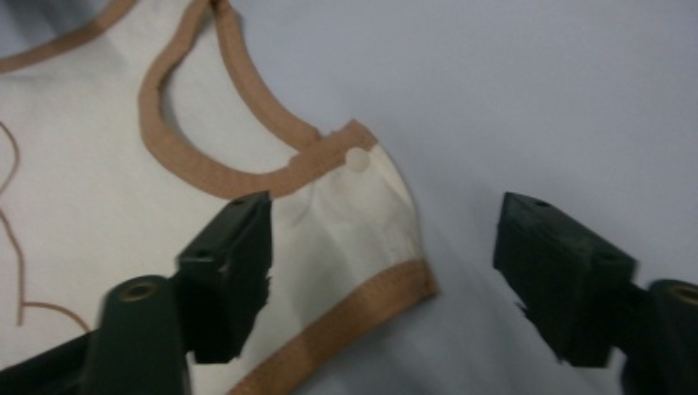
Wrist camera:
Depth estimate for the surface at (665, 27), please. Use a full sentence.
The depth of the surface at (665, 27) is 16 cm.
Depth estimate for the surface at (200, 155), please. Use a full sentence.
The depth of the surface at (200, 155) is 14 cm.
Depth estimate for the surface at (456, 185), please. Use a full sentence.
The depth of the surface at (456, 185) is 13 cm.
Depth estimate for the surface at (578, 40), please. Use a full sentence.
The depth of the surface at (578, 40) is 16 cm.
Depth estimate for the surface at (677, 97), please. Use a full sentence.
The depth of the surface at (677, 97) is 14 cm.
